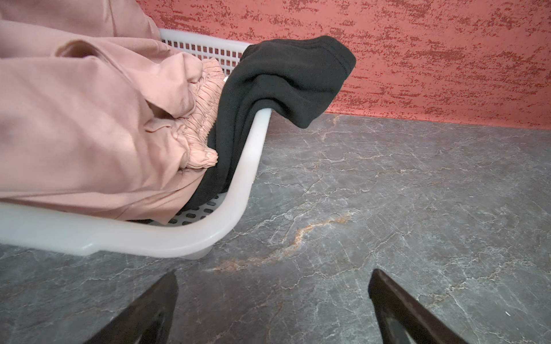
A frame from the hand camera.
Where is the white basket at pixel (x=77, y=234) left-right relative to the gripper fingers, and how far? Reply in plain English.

In the left-right direction, the white basket at pixel (x=77, y=234) is displaced from the claw by 8.8 centimetres left.

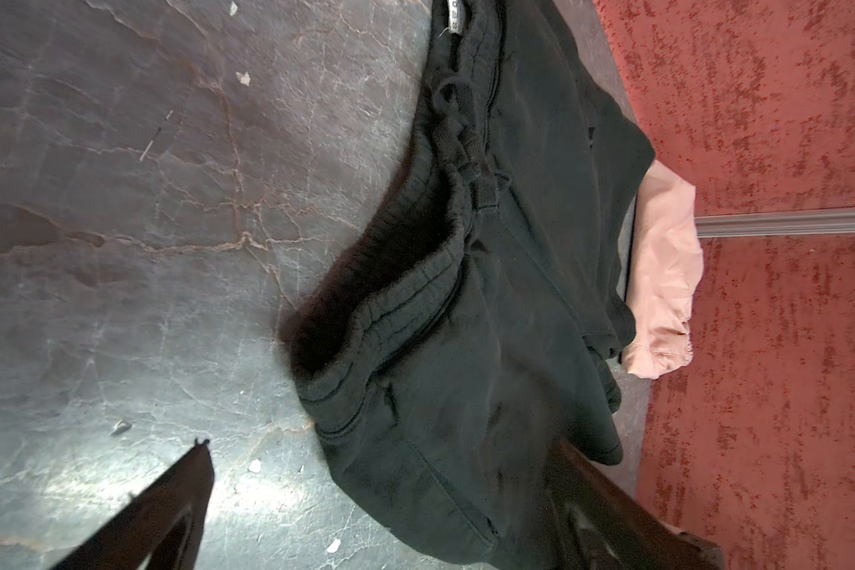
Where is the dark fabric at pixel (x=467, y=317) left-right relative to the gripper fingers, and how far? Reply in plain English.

In the left-right direction, the dark fabric at pixel (x=467, y=317) is displaced from the claw by 6.1 centimetres right.

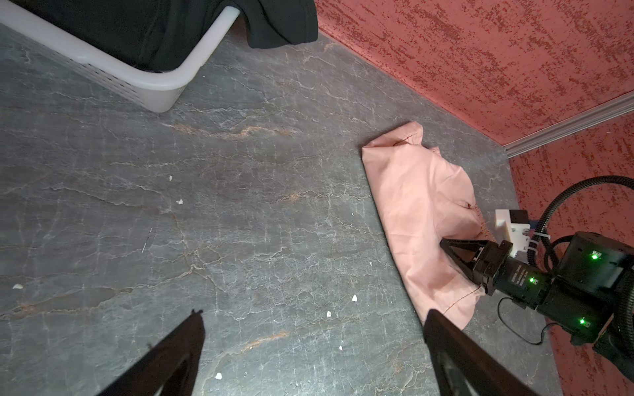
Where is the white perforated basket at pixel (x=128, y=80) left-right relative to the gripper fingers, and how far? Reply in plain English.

In the left-right direction, the white perforated basket at pixel (x=128, y=80) is displaced from the claw by 14.4 centimetres left.

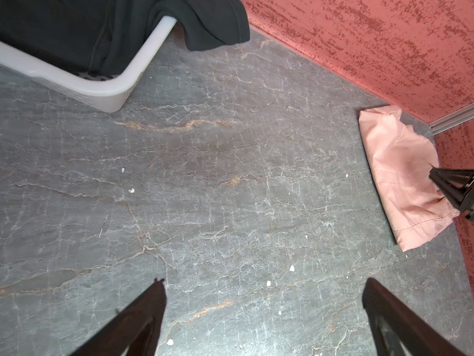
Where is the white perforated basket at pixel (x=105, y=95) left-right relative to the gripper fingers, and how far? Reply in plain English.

In the left-right direction, the white perforated basket at pixel (x=105, y=95) is displaced from the claw by 14.8 centimetres left.

